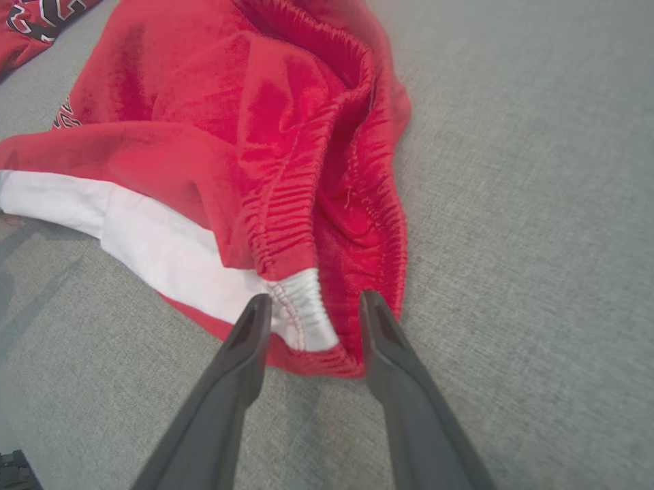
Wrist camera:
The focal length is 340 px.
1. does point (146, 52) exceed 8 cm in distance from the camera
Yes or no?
yes
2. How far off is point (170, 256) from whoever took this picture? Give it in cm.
14.4
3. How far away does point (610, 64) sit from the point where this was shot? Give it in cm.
14.2
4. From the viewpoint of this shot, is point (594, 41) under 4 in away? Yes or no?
no
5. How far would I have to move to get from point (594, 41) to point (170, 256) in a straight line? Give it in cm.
21.1
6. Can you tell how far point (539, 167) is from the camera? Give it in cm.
12.7
